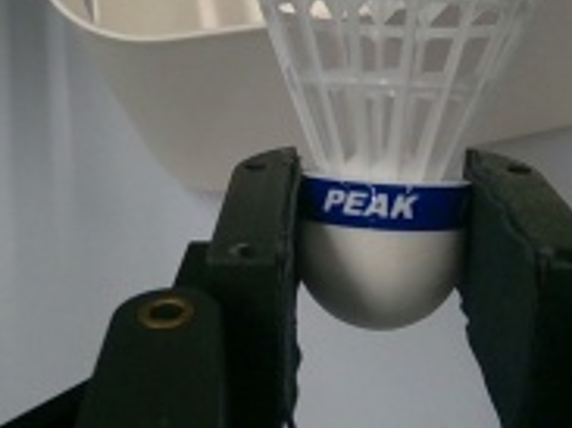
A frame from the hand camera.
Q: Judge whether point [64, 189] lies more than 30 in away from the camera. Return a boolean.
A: false
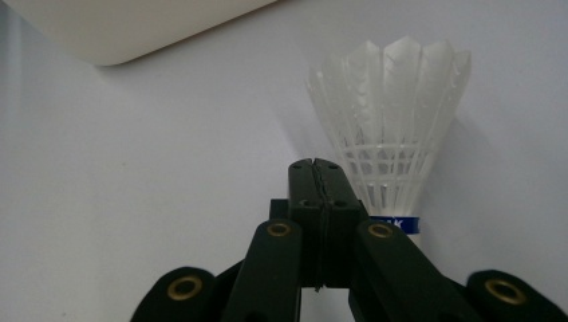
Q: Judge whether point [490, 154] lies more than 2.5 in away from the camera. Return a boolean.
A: true
